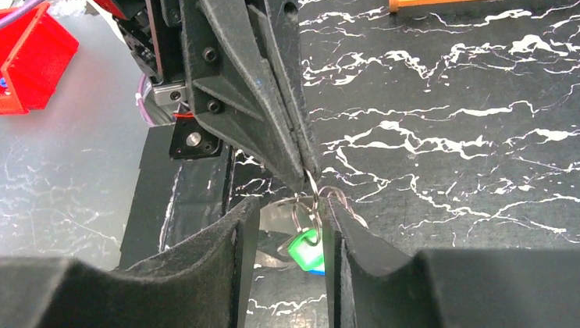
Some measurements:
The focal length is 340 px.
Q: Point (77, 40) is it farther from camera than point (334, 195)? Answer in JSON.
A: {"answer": true}
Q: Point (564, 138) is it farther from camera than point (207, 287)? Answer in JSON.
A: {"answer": true}
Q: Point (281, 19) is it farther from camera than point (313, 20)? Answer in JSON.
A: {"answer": false}
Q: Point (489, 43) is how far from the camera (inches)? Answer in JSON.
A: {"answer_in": 15.5}
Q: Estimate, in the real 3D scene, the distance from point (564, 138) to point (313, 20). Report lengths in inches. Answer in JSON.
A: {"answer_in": 13.7}
